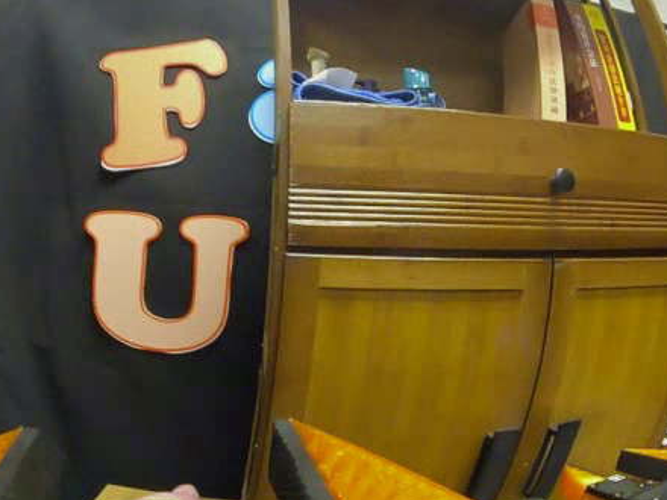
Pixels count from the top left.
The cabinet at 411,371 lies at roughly 47.6 cm from the camera.
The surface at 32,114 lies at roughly 90.3 cm from the camera.
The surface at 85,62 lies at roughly 92.6 cm from the camera.
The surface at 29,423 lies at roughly 89.9 cm from the camera.
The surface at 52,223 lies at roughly 92.2 cm from the camera.
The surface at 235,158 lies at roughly 96.0 cm from the camera.
